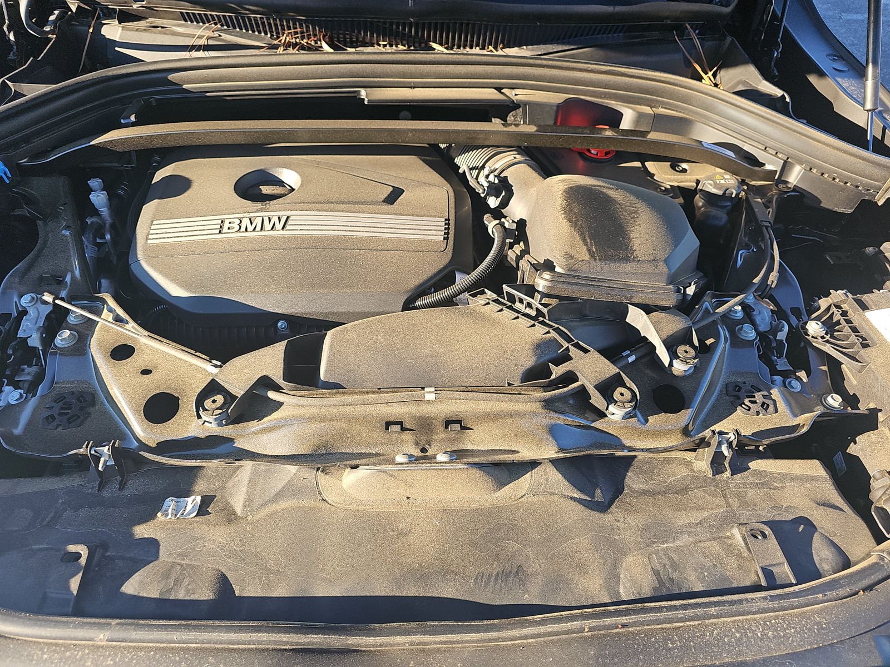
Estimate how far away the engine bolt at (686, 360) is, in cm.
69.4
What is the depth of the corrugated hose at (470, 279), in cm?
85.2
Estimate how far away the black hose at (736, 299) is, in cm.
77.8
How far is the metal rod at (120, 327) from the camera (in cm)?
76.7
